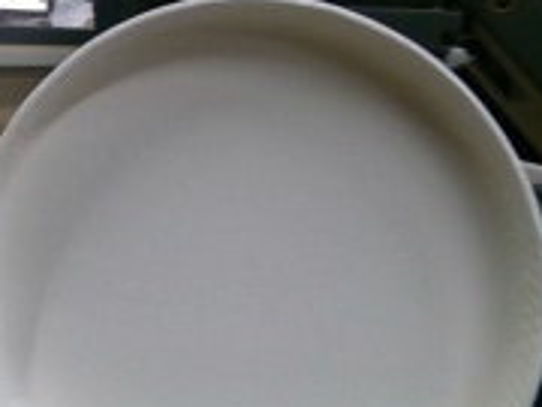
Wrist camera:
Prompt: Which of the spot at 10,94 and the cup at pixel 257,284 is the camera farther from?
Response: the spot at 10,94

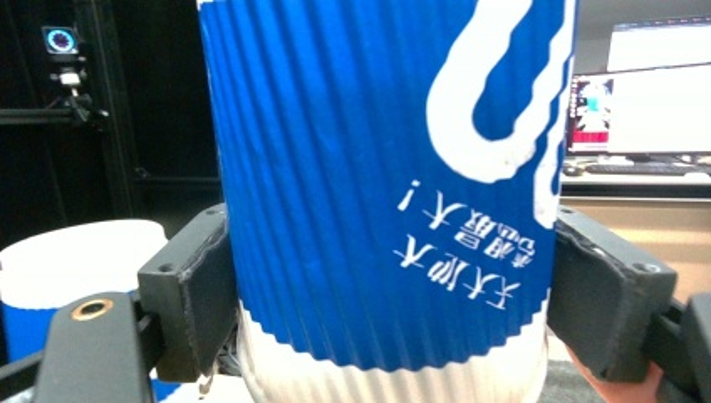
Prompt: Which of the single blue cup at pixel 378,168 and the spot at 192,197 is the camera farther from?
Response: the spot at 192,197

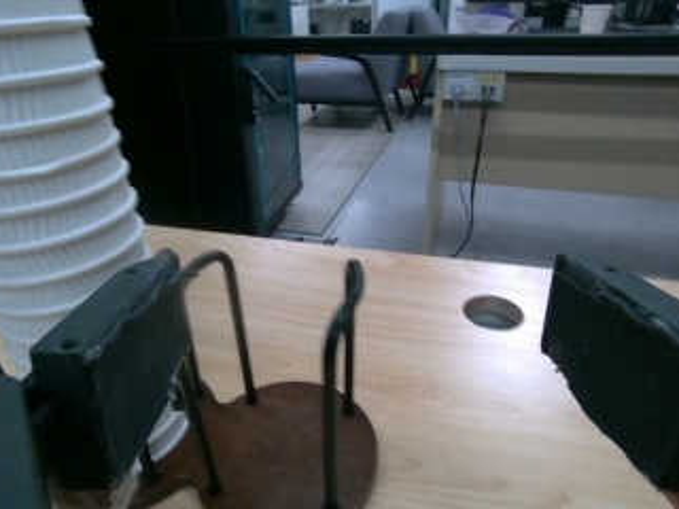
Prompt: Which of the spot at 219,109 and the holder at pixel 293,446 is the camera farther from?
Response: the spot at 219,109

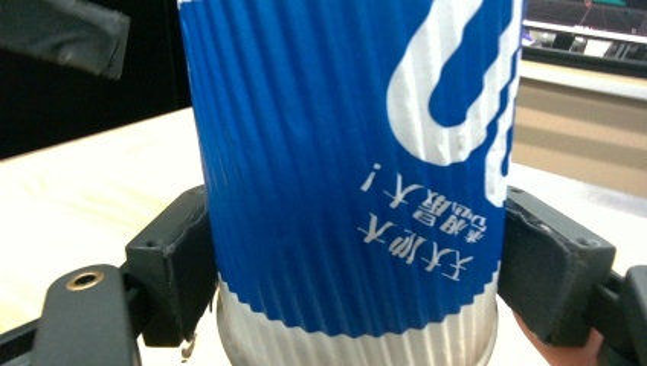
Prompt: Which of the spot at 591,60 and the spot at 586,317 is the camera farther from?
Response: the spot at 591,60

